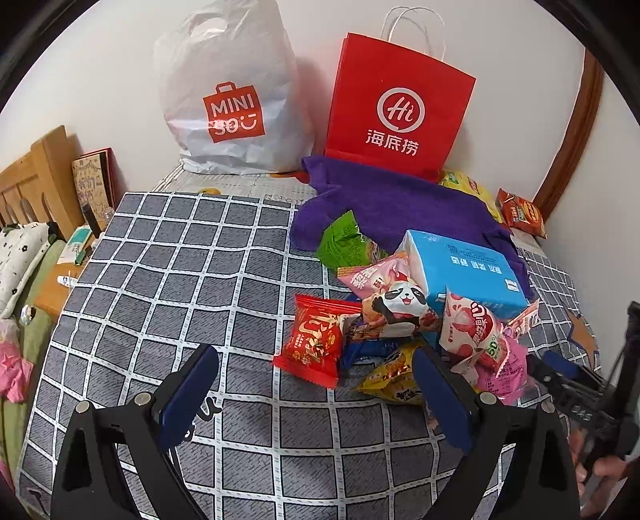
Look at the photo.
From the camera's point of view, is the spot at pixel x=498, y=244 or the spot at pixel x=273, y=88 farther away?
The spot at pixel x=498, y=244.
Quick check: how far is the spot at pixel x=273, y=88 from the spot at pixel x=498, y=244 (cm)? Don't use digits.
Forty-five centimetres.
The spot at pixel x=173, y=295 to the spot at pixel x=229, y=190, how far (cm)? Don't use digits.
Twenty-one centimetres.
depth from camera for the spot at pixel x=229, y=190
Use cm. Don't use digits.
Thirty-five centimetres.
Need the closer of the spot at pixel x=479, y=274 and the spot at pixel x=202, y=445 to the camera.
The spot at pixel x=202, y=445.
